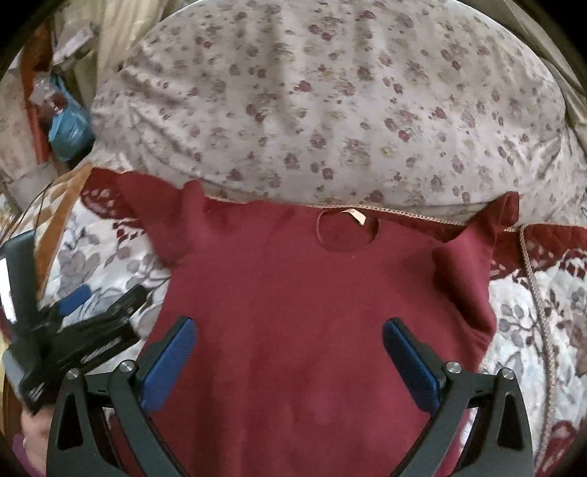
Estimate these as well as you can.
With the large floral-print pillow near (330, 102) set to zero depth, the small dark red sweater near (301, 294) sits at -79 mm.
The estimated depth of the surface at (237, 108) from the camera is 370 mm.
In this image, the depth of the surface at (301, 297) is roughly 241 mm.
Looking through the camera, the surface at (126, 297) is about 154 mm away.
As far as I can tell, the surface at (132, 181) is 420 mm from the camera.
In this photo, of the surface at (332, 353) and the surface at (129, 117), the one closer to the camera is the surface at (332, 353).
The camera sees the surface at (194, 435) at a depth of 139 mm.
